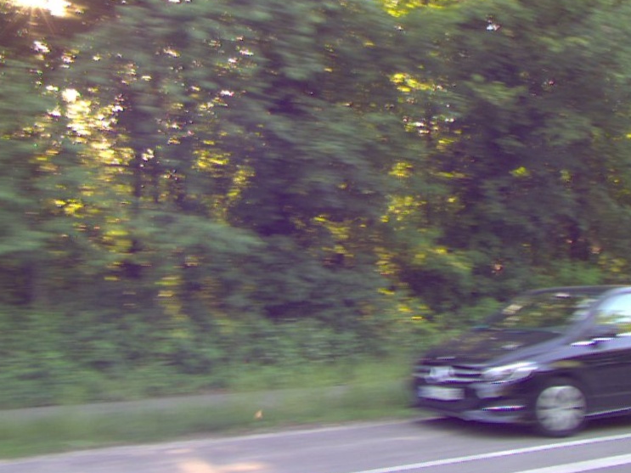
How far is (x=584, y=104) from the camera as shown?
1846 cm

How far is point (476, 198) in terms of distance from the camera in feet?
63.6

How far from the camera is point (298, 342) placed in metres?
15.4

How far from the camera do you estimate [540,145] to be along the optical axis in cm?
1948

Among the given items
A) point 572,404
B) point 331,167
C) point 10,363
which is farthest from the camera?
point 331,167

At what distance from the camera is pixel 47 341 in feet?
39.7

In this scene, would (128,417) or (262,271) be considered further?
(262,271)

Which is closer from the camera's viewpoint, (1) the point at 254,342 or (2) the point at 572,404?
(2) the point at 572,404

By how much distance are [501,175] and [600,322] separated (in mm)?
9730

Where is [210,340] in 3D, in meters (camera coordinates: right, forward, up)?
(-1.81, 14.06, -1.69)

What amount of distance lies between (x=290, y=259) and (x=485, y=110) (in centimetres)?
549

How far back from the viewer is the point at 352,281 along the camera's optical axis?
16555 millimetres

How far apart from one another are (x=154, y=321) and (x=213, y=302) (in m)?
2.25

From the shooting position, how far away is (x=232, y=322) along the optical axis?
1447 cm

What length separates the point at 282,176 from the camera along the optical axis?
15.9 metres

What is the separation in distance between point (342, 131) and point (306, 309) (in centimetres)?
356

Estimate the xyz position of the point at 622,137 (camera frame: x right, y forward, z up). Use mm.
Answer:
(6147, 18187, 1926)

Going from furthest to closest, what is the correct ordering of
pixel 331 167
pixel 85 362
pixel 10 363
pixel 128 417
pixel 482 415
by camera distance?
pixel 331 167 → pixel 85 362 → pixel 10 363 → pixel 482 415 → pixel 128 417

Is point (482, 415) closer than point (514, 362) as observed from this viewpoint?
No

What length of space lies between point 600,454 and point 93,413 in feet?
16.1

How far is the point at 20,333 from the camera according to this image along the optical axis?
483 inches

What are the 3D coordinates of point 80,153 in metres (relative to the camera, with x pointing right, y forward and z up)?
(-4.07, 14.07, 1.38)

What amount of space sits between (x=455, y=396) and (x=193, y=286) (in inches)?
306
